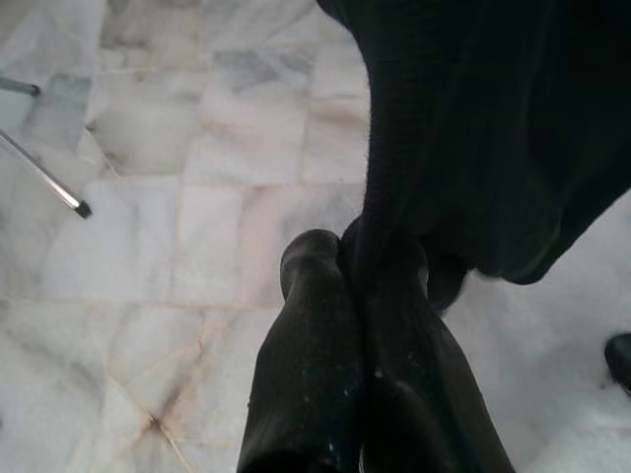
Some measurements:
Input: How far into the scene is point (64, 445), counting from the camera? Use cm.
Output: 72.3
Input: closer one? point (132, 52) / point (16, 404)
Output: point (16, 404)
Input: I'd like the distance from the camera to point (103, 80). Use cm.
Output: 98.7
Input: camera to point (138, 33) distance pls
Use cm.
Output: 101.1
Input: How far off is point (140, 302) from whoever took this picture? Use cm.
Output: 77.4
